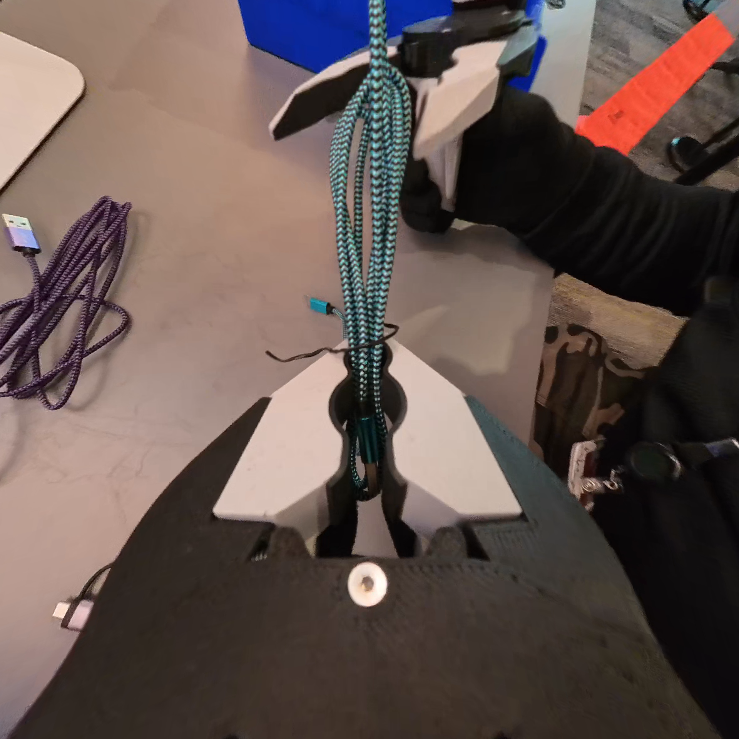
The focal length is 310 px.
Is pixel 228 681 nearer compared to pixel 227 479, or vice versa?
pixel 228 681

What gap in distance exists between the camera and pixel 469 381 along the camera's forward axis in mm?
278

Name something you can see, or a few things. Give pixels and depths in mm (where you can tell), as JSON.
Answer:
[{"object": "orange strip", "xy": [656, 80], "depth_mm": 1162}, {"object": "small grey double plug", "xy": [74, 614], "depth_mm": 185}, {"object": "grey table", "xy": [200, 200], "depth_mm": 270}, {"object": "thin black tie", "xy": [340, 351]}, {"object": "bundled teal cable", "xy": [366, 224]}]

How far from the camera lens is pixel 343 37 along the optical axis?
0.944ft

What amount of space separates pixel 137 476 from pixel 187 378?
0.074 meters

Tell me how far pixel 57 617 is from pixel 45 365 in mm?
160

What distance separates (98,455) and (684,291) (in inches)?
20.75

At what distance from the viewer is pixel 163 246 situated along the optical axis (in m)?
0.254

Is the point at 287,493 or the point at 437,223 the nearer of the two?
the point at 287,493

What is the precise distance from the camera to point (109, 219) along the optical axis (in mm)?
243

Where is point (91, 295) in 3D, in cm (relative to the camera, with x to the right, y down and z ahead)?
(-19.8, -5.3, 22.0)

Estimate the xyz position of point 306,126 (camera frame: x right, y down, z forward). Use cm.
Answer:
(-3.5, -13.5, 17.3)

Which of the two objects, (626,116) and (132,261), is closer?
(132,261)

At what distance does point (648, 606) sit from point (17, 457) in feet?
1.487

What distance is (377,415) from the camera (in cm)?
11.6

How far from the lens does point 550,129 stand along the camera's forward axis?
240 millimetres

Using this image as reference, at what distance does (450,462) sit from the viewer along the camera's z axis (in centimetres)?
7.4

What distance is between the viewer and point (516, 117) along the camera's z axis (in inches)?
8.89
